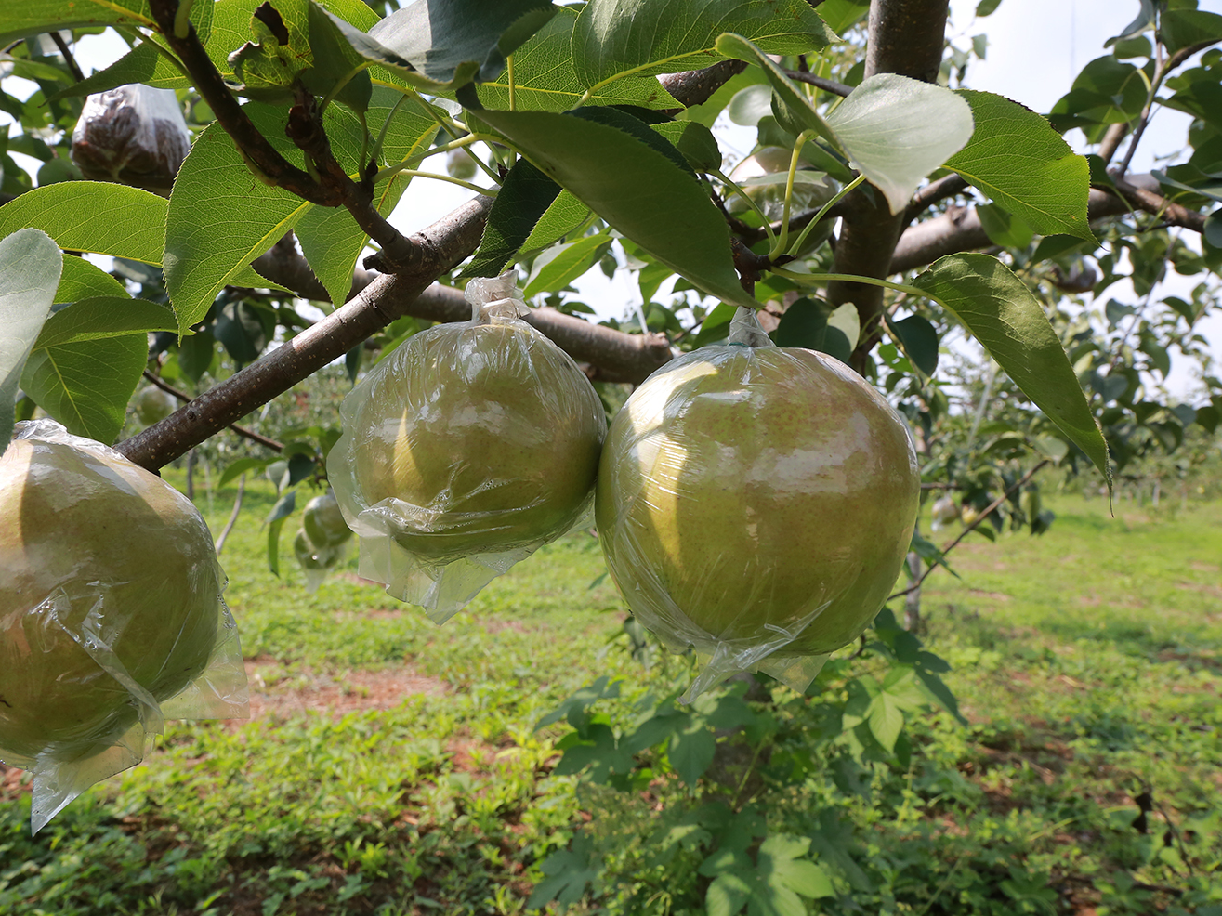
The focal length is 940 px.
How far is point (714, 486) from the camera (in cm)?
28.9
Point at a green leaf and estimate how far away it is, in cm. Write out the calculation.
Location: (629, 189)
Edge pixels: (406, 7), (746, 294)
Apparent size = sqrt((746 - 406)**2 + (294 - 7)**2) = 445 px
Real size ~ 11.2 cm
Depth = focal length * real size / apparent size = 940 * 11.2 / 445 = 23.7 cm
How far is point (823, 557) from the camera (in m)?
0.286
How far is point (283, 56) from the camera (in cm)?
25.1
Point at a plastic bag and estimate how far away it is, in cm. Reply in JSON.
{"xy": [66, 608], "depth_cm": 29.6}
